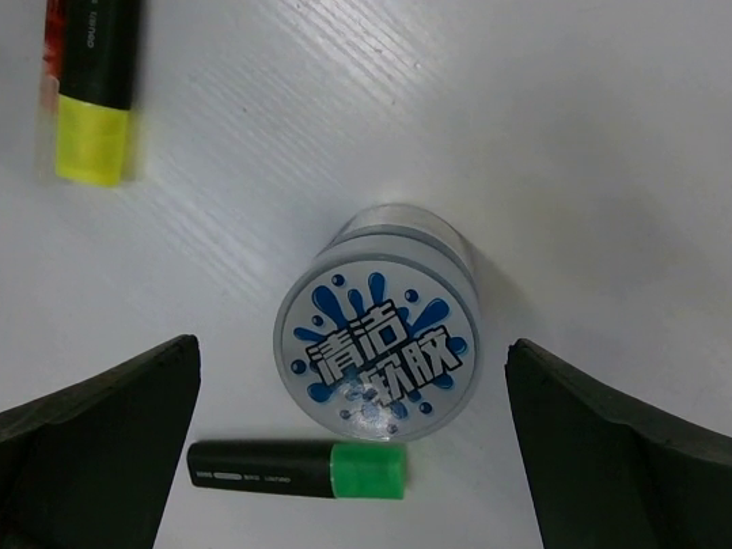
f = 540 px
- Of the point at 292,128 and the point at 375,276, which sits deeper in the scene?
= point at 292,128
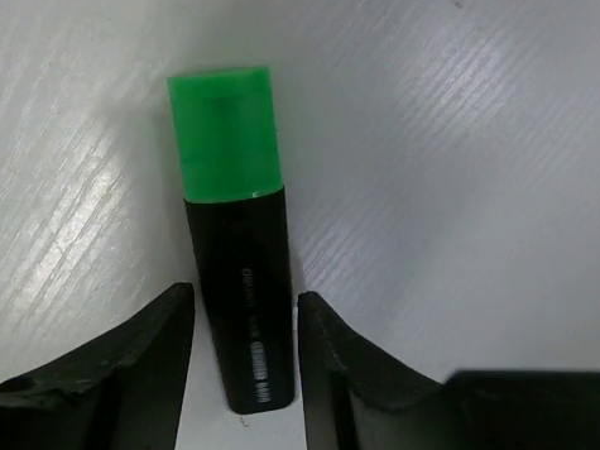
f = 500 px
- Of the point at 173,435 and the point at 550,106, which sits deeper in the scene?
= point at 550,106
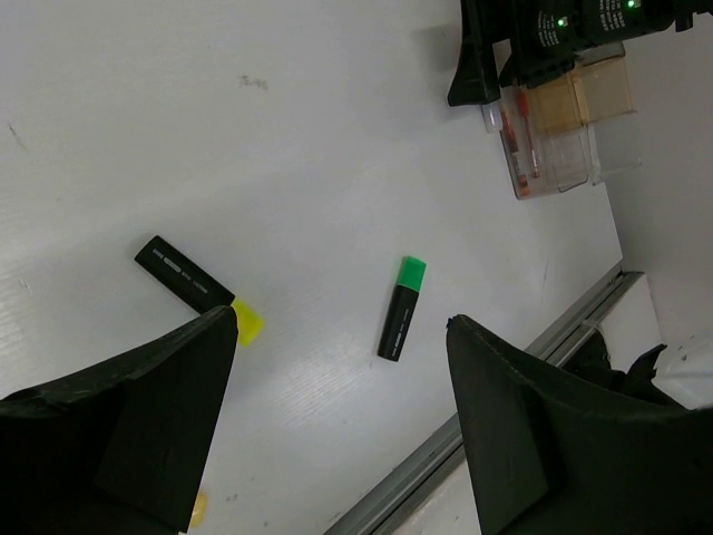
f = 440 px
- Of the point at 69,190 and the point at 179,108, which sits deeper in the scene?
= point at 179,108
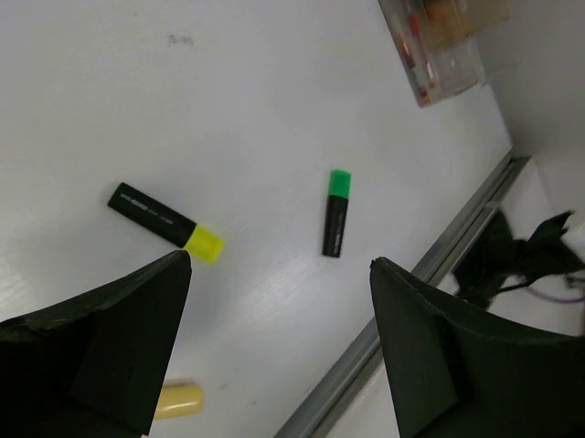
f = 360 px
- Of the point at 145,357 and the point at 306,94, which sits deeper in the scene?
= point at 306,94
